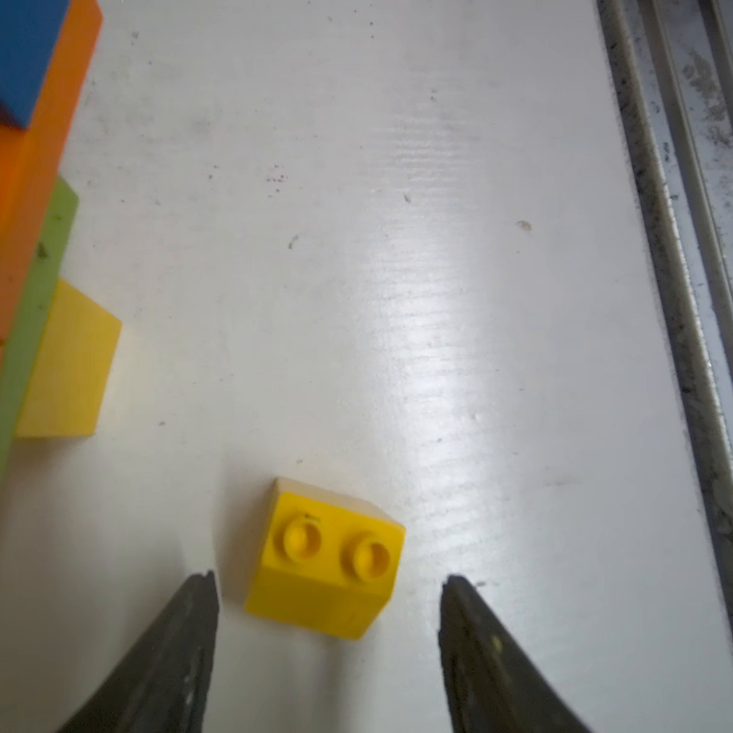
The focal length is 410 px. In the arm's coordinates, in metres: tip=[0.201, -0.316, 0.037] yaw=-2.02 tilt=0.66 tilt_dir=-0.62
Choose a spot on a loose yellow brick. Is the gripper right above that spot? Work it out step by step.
Loose yellow brick: at (324, 558)
Spot straight below the gripper: (329, 596)
Offset right in the image ≈ -0.001 m
Offset up in the image ≈ 0.009 m
Image right, in the arm's axes = (cos(yaw), sin(yaw)) = (cos(-2.02), sin(-2.02)) = (-0.434, -0.901)
Image up, in the arm's axes = (-sin(yaw), cos(yaw)) = (0.901, -0.434)
Move = offset right · image right + offset up · image up = -0.001 · (-0.434, -0.901) + 0.009 · (0.901, -0.434) = (0.009, -0.003) m
New position = tip + move = (0.201, -0.316) + (0.009, -0.003) = (0.210, -0.319) m
Length of the move = √(0.009² + (-0.003)²) = 0.009 m
Lined up (within 0.02 m)? 0.009 < 0.02, so yes
